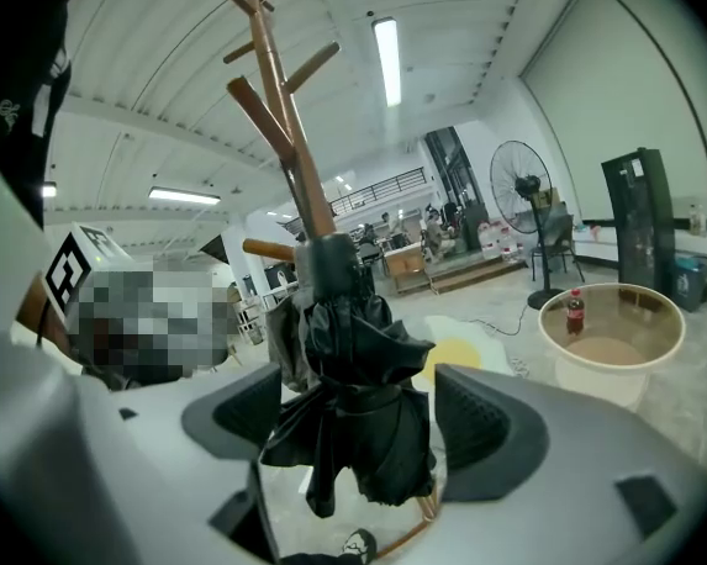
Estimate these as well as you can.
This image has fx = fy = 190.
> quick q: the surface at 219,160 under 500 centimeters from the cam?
yep
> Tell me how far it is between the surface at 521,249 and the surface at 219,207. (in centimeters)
Close to 556.2 centimeters.
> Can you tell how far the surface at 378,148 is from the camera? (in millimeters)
I'd estimate 3017 millimeters.
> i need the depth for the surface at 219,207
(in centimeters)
I'd say 326.6 centimeters.
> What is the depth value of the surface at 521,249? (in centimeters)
The surface at 521,249 sits about 215.2 centimeters away.
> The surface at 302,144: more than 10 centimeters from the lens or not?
yep
